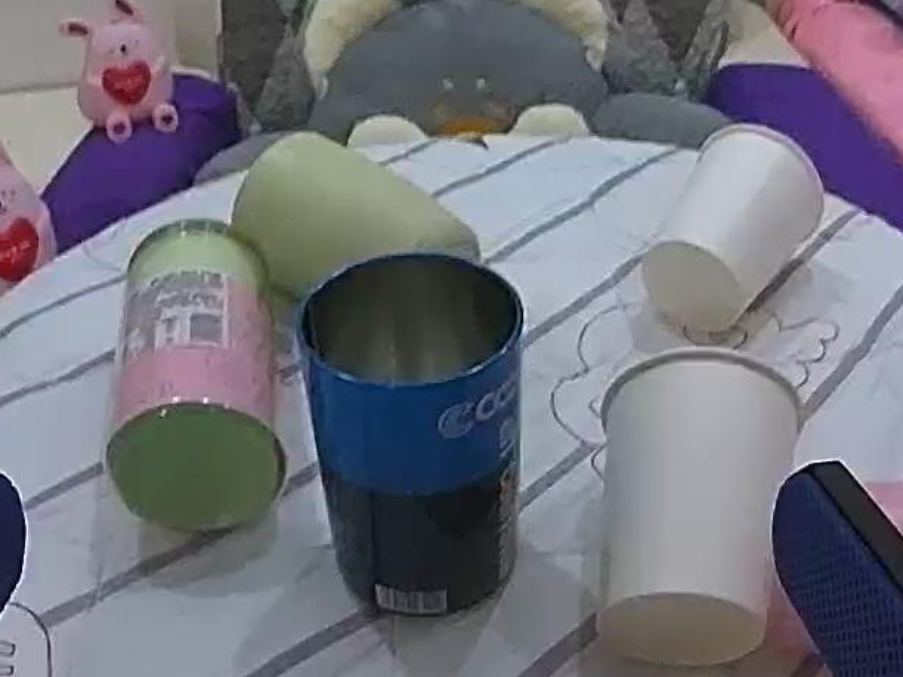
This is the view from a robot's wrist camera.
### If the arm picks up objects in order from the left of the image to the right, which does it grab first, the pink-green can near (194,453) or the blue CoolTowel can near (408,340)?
The pink-green can.

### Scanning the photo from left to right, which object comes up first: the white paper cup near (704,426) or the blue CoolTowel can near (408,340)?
The blue CoolTowel can.

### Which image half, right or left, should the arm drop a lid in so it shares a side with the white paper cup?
Right.

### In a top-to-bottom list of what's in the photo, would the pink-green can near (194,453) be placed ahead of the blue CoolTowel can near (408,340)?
No.

